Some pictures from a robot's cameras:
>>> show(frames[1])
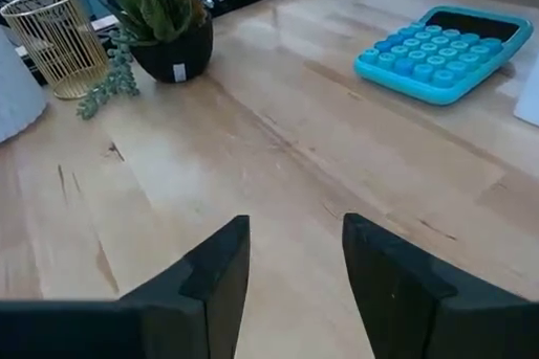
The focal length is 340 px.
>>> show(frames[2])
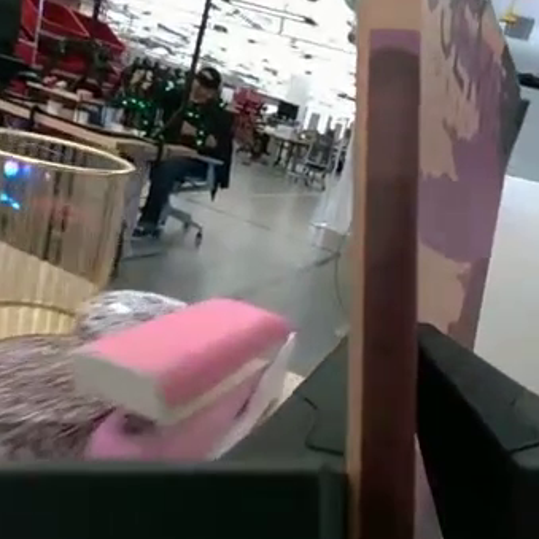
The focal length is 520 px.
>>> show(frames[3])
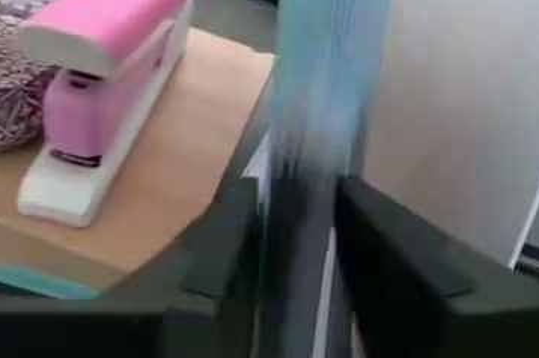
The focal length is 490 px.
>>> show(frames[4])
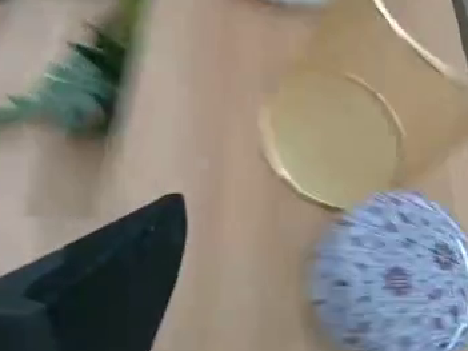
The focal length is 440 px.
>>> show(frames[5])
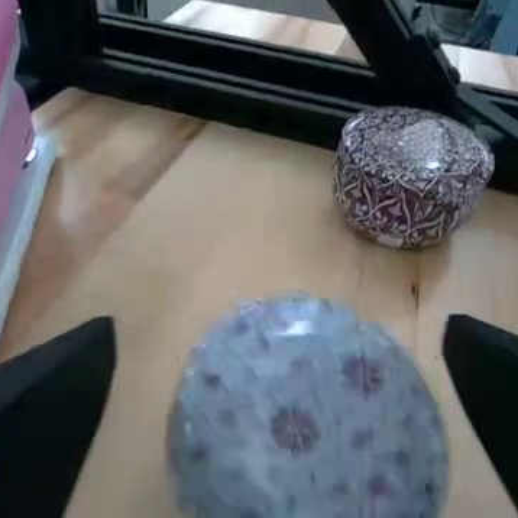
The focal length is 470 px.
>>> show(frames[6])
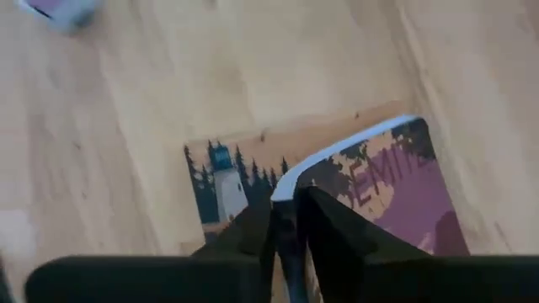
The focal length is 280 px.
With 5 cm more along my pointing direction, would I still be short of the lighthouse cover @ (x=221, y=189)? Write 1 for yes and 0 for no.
1
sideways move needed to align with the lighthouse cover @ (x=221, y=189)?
4.2 cm left
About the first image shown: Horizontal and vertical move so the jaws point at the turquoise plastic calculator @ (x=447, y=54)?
15.1 cm right, then 4.7 cm up
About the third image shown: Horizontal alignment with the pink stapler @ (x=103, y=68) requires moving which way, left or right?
Left
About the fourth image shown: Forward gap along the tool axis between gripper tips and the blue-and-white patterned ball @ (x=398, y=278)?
2.6 cm
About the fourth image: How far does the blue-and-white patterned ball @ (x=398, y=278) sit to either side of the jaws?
2.3 cm right
